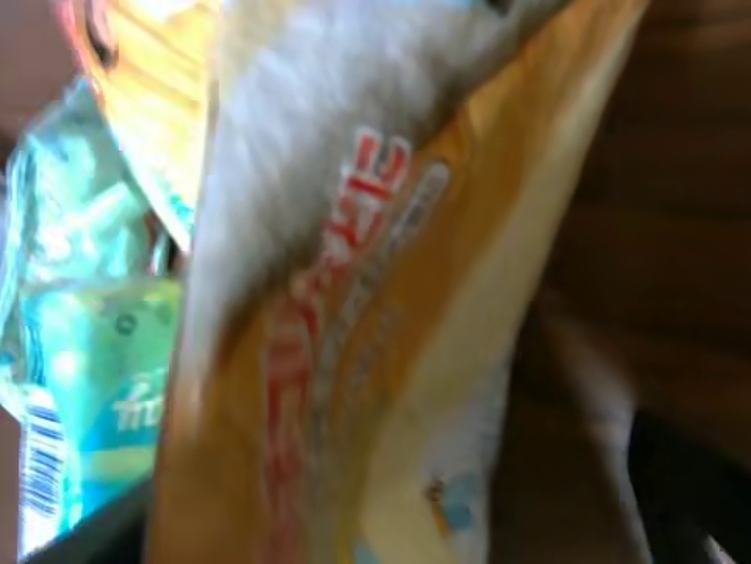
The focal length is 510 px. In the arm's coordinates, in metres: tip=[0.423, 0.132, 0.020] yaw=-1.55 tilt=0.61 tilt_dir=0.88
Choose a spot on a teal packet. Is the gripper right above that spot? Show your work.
Teal packet: at (75, 361)
Where the gripper would land: (472, 422)
Gap right in the picture ≈ -0.075 m
Gap up in the picture ≈ 0.015 m
Picture right, in the arm's axes = (cos(yaw), sin(yaw)) = (cos(-1.55), sin(-1.55)) = (0.021, -1.000)
Picture up, in the arm's axes = (-sin(yaw), cos(yaw)) = (1.000, 0.021)
Move = gap right × picture right + gap up × picture up = -0.075 × (0.021, -1.000) + 0.015 × (1.000, 0.021) = (0.013, 0.075) m
New position = tip + move = (0.423, 0.132) + (0.013, 0.075) = (0.436, 0.207) m
Length of the move = √(0.013² + 0.075²) = 0.076 m
Lined up (within 0.02 m)? 0.076 ≥ 0.02, so no
